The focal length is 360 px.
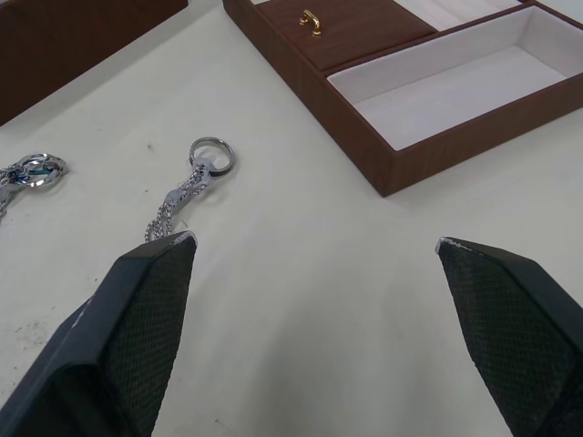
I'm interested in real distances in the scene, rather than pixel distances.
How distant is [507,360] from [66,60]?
10.67 inches

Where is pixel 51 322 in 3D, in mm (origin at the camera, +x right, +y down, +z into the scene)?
(-95, 42, 139)

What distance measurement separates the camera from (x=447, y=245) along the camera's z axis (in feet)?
0.318

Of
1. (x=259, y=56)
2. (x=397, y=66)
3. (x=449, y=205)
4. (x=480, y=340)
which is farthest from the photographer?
(x=259, y=56)

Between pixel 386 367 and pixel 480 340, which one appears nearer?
pixel 480 340

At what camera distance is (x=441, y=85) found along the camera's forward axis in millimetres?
213

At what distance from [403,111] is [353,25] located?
0.063 meters

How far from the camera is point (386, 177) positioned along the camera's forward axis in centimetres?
15.9

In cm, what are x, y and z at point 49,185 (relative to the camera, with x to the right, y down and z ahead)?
(-12.4, -1.7, 18.0)

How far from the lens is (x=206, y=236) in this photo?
16.0 centimetres

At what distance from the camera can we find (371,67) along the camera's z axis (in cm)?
18.9

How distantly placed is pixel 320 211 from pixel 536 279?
0.342ft

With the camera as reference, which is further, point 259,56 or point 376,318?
point 259,56

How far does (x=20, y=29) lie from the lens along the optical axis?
0.192m

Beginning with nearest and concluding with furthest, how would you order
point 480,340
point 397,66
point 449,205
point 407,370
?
point 480,340 < point 407,370 < point 449,205 < point 397,66

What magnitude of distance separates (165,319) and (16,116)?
21.2 cm

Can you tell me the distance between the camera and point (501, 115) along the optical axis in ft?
0.530

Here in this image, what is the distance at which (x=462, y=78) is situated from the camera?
216 millimetres

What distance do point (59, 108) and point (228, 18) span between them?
5.56 inches

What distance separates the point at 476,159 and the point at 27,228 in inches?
8.79

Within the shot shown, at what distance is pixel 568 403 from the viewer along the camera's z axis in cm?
5.8

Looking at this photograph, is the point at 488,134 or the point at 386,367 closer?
the point at 386,367

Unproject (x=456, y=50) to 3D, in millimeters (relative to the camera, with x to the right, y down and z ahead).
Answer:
(99, -100, 210)
